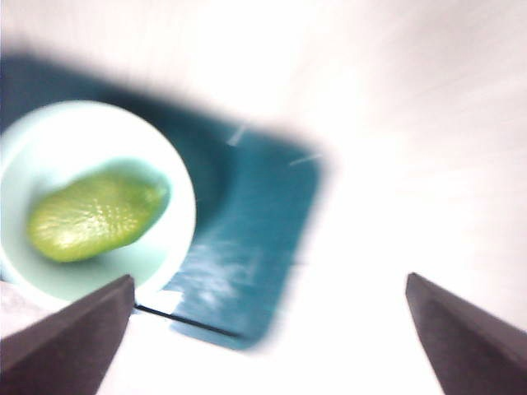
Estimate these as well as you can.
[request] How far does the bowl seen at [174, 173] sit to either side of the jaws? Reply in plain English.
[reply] Probably 6.4 centimeters left.
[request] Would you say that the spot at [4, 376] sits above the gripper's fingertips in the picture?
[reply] No.
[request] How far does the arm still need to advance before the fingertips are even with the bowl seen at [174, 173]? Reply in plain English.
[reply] Something like 13.1 centimeters.
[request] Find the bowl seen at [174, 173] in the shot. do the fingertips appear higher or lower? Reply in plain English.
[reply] In the shot, the fingertips appear lower than the bowl seen at [174, 173].
